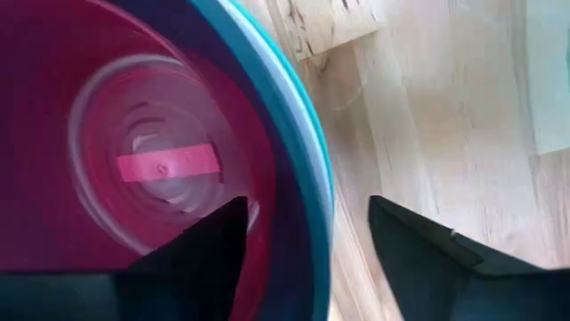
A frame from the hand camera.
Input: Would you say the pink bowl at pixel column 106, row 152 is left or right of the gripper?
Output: left
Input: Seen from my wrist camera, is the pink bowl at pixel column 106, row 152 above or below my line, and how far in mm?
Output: up 7
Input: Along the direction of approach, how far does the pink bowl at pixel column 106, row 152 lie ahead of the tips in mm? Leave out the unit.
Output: 46
